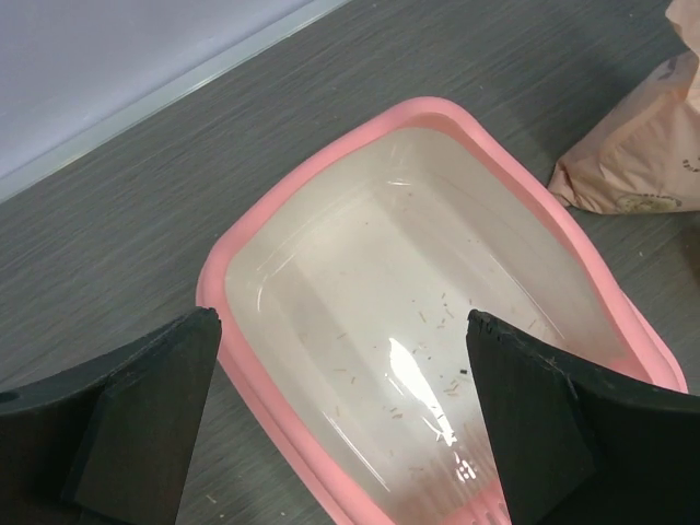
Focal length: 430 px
<question>Quick check: how far is the surface at 237,457 from the surface at 456,240? Roughly is fine. Tell me briefly.</question>
<answer>roughly 299 mm</answer>
<question>How much distance lies between the surface at 515,364 and the surface at 560,68, point to point? Roughly is fine. Tell me briefly.</question>
<answer>Best guess: 484 mm.</answer>
<question>Distance of the surface at 300,267 from the lens? Roughly is fine. Tell me briefly.</question>
<answer>It's about 431 mm away.</answer>
<question>how far away is the surface at 456,240 from the camera in this shot
Roughly is fine. Tell me briefly.</question>
<answer>It's roughly 438 mm from the lens.</answer>
